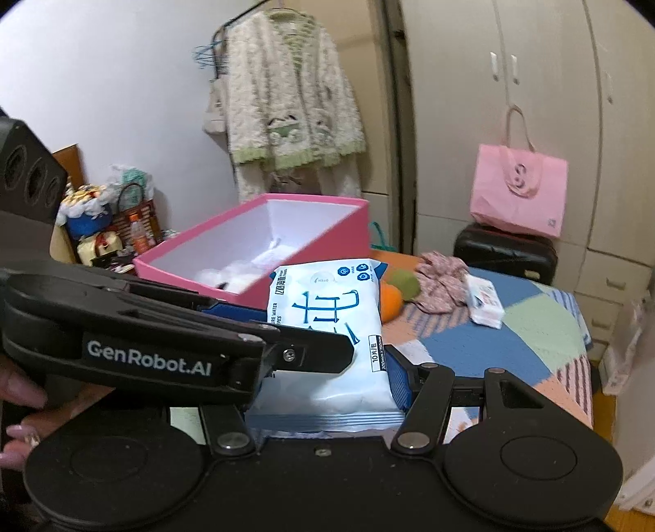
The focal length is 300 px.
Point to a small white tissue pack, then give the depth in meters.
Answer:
[484,300], 0.337 meters

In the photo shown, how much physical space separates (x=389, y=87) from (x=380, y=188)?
47.3cm

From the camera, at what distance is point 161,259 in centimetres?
38.0

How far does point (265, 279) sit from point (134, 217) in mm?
1014

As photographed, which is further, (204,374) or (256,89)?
(256,89)

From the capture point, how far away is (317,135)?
1.070m

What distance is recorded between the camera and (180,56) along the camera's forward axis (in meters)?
1.077

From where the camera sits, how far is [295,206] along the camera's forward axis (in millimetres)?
523

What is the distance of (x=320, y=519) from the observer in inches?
1.47

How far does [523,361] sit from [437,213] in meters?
0.928

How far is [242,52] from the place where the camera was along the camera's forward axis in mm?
791

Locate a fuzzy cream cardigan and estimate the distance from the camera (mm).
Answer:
(286,107), 938 mm

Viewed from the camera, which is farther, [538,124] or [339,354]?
[538,124]

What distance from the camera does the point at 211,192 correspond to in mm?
1517

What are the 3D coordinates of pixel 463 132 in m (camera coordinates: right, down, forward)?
(0.495, -0.532, 0.892)

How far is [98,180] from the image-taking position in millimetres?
1052

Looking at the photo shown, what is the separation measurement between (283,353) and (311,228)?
1.411 feet

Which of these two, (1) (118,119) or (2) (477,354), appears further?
(1) (118,119)

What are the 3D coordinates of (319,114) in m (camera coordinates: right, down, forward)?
(-0.009, -0.659, 1.054)
